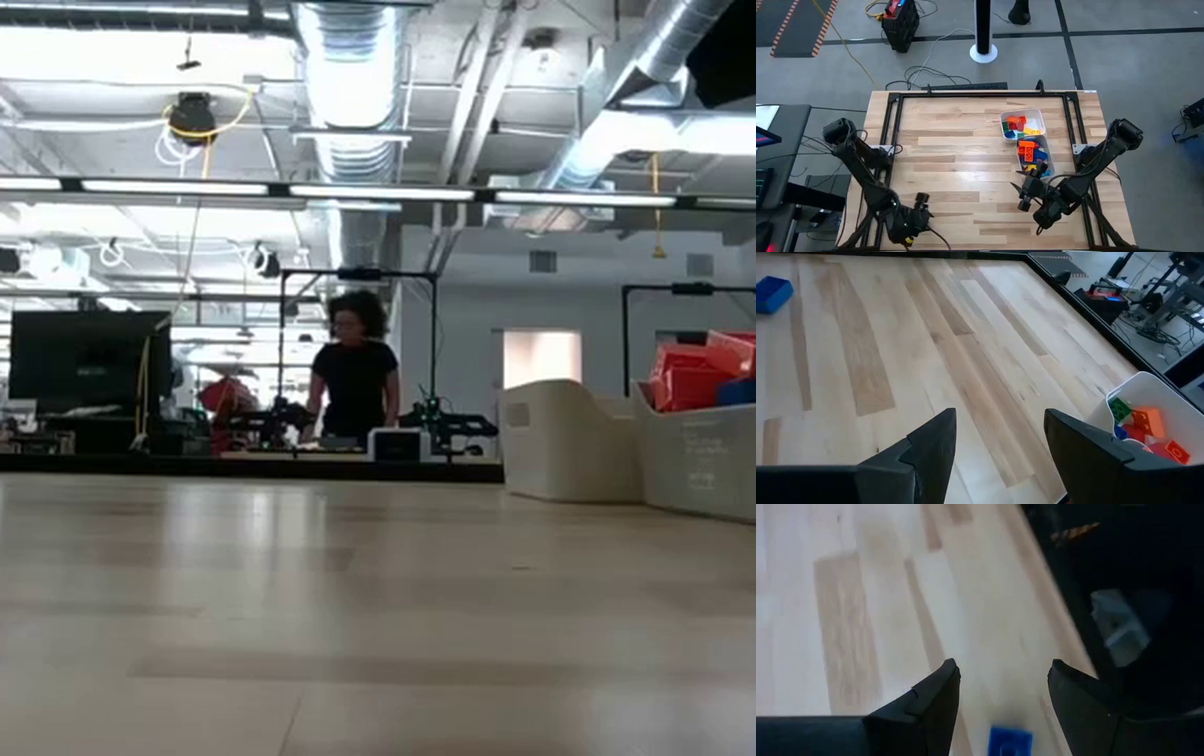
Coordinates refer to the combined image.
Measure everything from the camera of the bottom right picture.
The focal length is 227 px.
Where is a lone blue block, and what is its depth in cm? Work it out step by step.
Pixel: (1009, 740)
Edge pixels: (989, 740), (1032, 740)
Size in the image = 1032 - 989 = 43 px
Actual size ≈ 3.4 cm
Depth = focal length · actual size / size in the image = 227 · 3.4 / 43 = 17.9 cm
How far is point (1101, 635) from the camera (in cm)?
22.4
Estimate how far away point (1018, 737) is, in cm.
17.7
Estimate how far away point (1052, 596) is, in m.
0.233
